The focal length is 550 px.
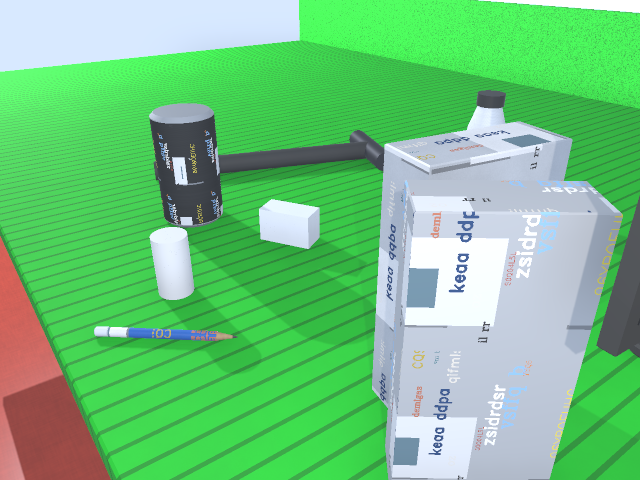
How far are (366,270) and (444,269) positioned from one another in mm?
287

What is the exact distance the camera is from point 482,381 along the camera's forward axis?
26.2 cm

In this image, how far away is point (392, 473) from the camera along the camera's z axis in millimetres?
293

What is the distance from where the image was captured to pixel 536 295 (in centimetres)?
23.9

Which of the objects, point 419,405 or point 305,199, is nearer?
point 419,405

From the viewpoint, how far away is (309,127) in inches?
37.13

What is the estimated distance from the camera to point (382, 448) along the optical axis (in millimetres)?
334

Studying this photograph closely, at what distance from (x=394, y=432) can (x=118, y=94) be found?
1.078 meters

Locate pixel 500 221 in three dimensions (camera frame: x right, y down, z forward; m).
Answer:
(0.073, -0.007, 0.223)

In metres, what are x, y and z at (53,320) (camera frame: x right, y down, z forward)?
(-0.219, 0.066, 0.451)

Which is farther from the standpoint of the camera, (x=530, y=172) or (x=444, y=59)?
(x=444, y=59)

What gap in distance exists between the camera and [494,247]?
228mm

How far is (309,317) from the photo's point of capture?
45.4cm

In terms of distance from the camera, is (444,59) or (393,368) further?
(444,59)

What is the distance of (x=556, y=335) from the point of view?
24.8 centimetres

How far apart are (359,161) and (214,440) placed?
1.716ft

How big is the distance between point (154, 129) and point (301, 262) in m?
0.203
